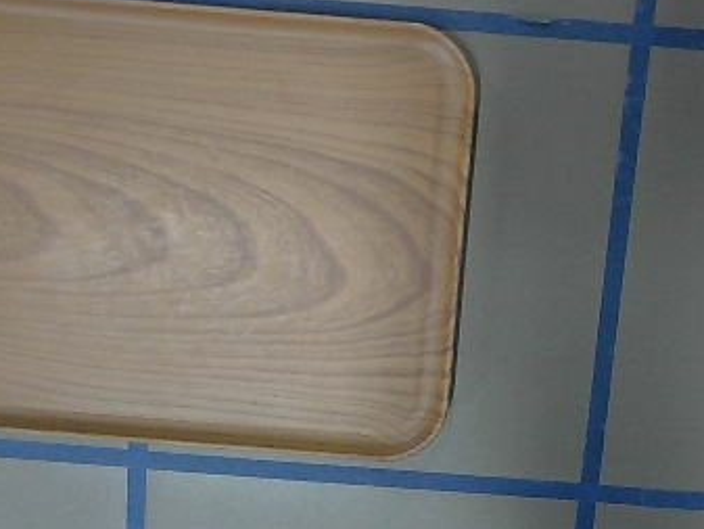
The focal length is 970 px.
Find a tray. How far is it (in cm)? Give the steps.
Location: (143, 220)
Opposite edges: (131, 435), (165, 4)
Size in pixels = √((165 − 131)² + (435 − 4)²) = 432 px
Physical size ≈ 22.3 cm
Depth = focal length × physical size / size in pixels = 970 × 22.3 / 432 = 50.1 cm
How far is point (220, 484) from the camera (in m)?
0.52
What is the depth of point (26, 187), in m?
0.49
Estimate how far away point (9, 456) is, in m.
0.52
